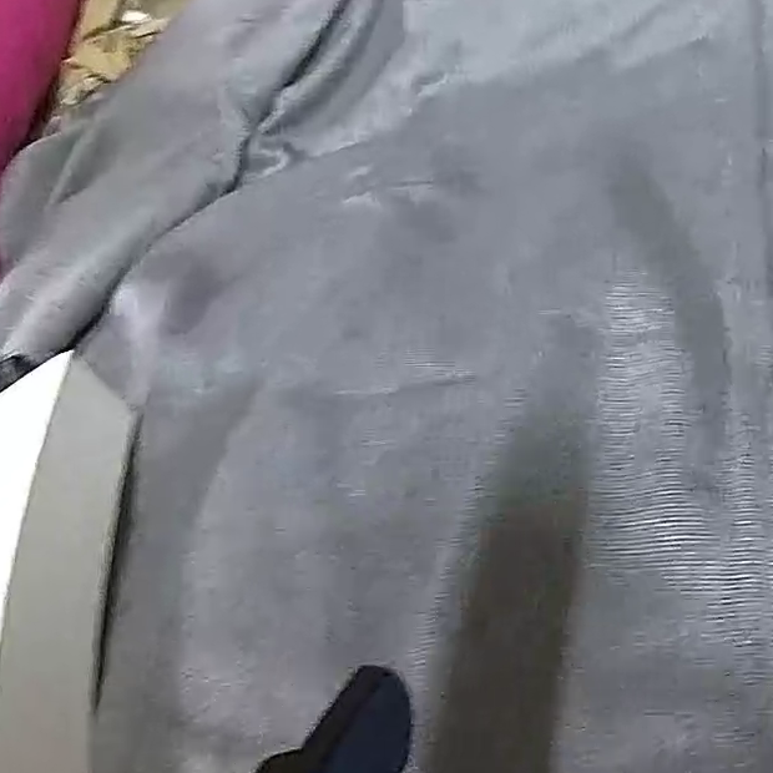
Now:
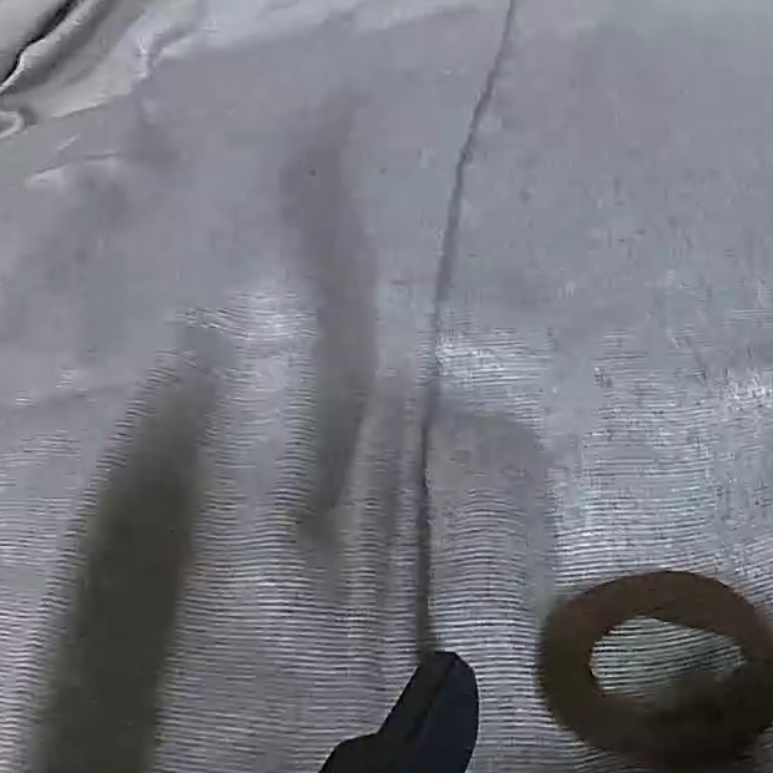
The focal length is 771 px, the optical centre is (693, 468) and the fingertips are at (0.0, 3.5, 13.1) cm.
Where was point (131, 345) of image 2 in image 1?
[487, 341]
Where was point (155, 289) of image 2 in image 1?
[497, 293]
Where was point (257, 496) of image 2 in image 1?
[646, 456]
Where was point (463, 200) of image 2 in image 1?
[771, 212]
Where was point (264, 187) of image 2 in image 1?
[588, 203]
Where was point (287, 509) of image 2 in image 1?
[676, 464]
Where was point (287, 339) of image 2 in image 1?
[649, 330]
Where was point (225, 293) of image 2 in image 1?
[580, 294]
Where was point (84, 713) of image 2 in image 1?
[495, 646]
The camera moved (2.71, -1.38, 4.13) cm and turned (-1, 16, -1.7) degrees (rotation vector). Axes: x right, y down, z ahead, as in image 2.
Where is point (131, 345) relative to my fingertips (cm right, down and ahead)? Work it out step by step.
Same point in image 1: (487, 341)
Lens distortion: too large to triangulate
Estimated depth ≈ 16.3 cm
Right of the camera ≈ -15.0 cm
Down from the camera ≈ -3.3 cm
From the fingertips = (right, down, depth) - fingertips = (-15.0, -3.3, 16.3) - (0.0, 3.5, 13.1) = (-15.0, -6.8, 3.2) cm
Would closing now pinch that exact spot? no
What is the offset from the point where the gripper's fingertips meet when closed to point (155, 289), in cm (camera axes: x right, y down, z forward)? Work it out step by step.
Same point in image 1: (497, 293)
Lens distortion: too large to triangulate
Estimated depth ≈ 17.5 cm
Right of the camera ≈ -15.3 cm
Down from the camera ≈ -5.1 cm
From the fingertips = (right, down, depth) - fingertips = (-15.3, -5.1, 17.5) - (0.0, 3.5, 13.1) = (-15.3, -8.6, 4.4) cm
Would closing now pinch that exact spot? no
